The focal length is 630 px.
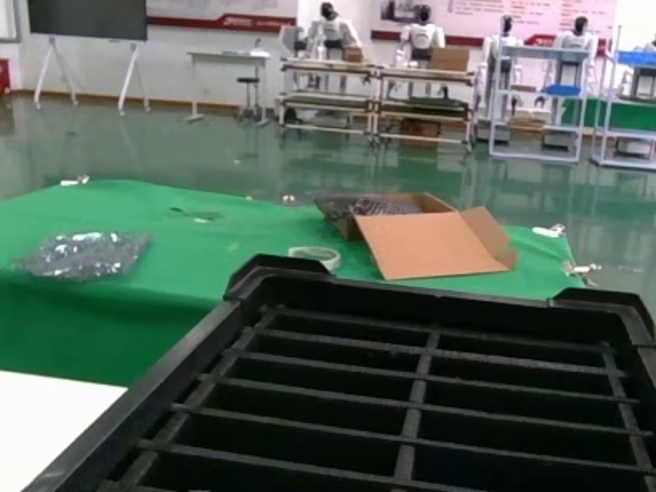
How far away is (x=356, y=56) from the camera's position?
661.1 centimetres

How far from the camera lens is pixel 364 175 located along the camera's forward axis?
16.493 feet

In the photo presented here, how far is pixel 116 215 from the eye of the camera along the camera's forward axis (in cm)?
132.7

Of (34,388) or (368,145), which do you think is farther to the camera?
(368,145)

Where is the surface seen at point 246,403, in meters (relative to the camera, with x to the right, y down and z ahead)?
(-0.054, 0.105, 0.431)

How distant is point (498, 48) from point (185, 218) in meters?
5.458

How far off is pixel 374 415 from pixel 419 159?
5.486 meters

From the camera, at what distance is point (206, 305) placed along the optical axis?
37.31 inches

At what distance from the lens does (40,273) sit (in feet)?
3.264

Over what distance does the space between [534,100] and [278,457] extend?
6.397 meters

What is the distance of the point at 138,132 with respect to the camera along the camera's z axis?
621.0cm

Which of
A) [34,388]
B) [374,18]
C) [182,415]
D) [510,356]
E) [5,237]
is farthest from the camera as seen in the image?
[374,18]

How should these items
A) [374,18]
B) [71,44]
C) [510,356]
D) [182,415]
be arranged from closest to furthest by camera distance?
1. [182,415]
2. [510,356]
3. [374,18]
4. [71,44]

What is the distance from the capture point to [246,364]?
0.468 meters

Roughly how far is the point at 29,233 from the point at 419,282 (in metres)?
0.709

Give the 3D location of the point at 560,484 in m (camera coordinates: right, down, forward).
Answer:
(0.134, 0.139, 0.351)

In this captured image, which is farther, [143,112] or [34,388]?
[143,112]

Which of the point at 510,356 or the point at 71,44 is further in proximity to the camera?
the point at 71,44

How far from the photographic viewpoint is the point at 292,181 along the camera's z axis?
4693 mm

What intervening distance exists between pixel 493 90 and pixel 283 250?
216.57 inches

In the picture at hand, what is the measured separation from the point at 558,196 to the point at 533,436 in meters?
4.775

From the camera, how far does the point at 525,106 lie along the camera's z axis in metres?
6.236

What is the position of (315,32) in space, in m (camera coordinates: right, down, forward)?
(-0.126, -2.290, 6.781)
